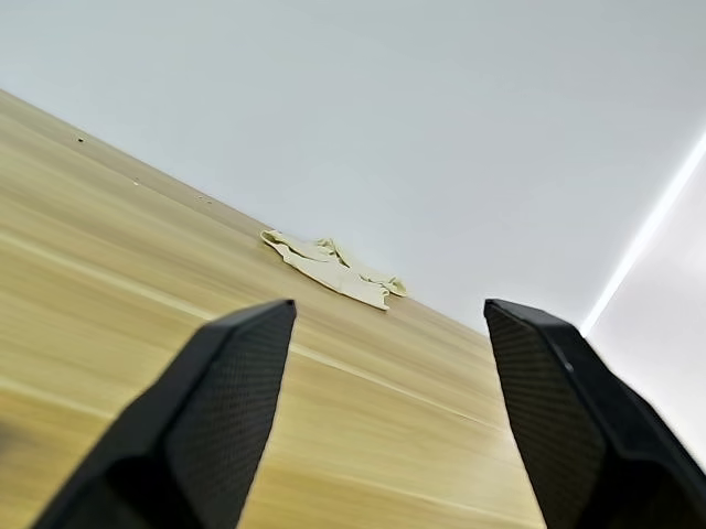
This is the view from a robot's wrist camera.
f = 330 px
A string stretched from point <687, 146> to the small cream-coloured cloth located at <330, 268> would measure 814 millimetres.
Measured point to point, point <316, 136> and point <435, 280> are 355 millimetres apart.
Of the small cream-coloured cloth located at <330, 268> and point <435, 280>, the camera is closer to the small cream-coloured cloth located at <330, 268>.
